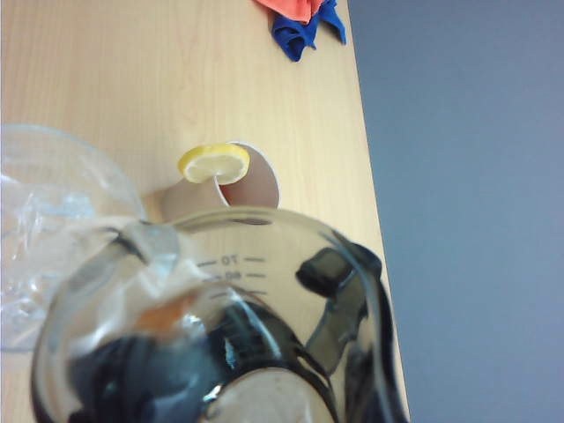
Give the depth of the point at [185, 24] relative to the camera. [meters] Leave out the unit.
0.466

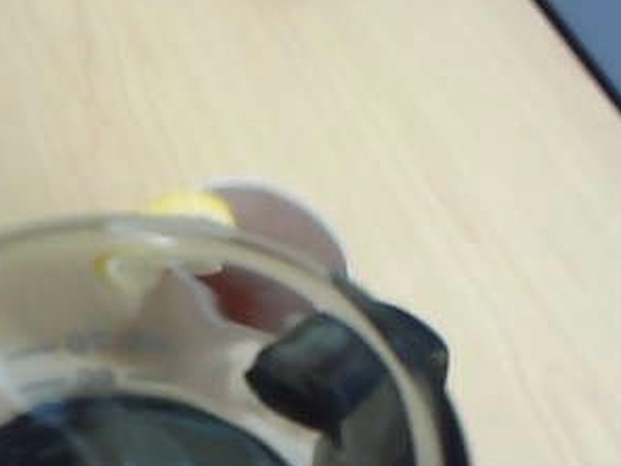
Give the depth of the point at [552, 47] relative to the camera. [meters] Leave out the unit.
0.733

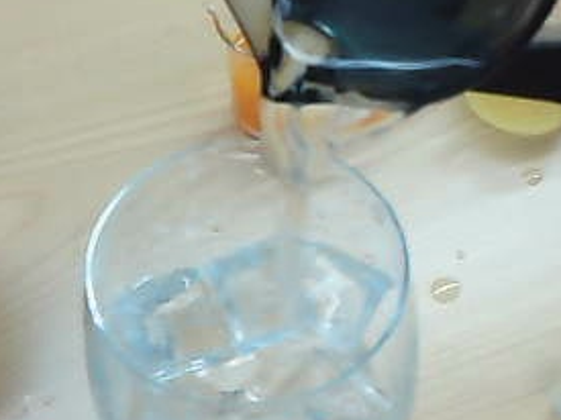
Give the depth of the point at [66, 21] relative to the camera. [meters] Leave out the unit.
0.522

